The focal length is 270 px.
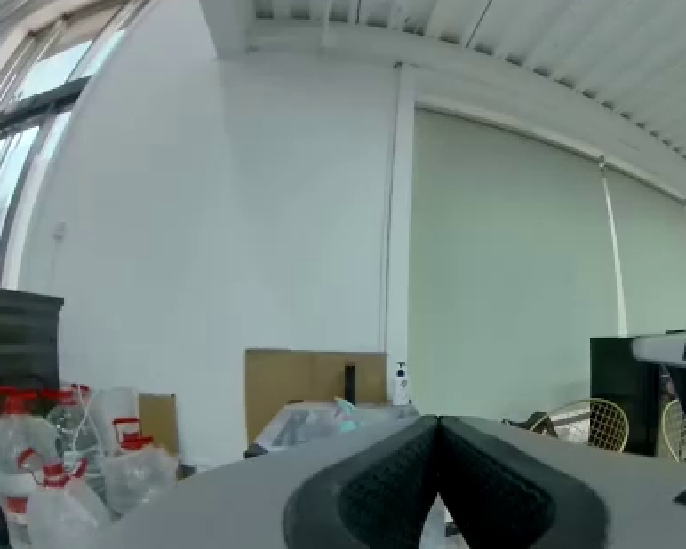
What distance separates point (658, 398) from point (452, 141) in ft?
6.309

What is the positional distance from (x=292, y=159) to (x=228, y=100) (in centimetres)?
61.2

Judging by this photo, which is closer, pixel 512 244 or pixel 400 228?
pixel 400 228

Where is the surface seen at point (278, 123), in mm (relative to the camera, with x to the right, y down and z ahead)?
(-394, -822, 1443)

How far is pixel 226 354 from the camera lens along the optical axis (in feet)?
4.096

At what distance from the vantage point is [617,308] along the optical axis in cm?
139.5

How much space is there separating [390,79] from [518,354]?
195.2 centimetres

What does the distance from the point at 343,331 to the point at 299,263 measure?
37.5cm

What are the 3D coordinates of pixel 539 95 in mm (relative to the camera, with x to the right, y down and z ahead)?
(1361, -1418, 1435)

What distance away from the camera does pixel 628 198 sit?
1.560 m

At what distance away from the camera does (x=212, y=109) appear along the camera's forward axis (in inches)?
58.27

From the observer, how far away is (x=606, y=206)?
5.053 feet

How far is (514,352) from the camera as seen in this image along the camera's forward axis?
1.370m

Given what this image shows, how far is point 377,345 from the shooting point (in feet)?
3.998

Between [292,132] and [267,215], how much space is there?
49.3 centimetres

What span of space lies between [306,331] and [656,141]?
3.692m

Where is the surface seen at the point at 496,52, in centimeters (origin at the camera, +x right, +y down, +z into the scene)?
(94.6, -162.0, 136.9)

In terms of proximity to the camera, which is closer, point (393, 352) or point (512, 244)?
point (393, 352)

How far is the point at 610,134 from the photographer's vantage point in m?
1.454

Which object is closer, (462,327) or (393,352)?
(393,352)

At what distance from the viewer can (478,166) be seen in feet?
5.194
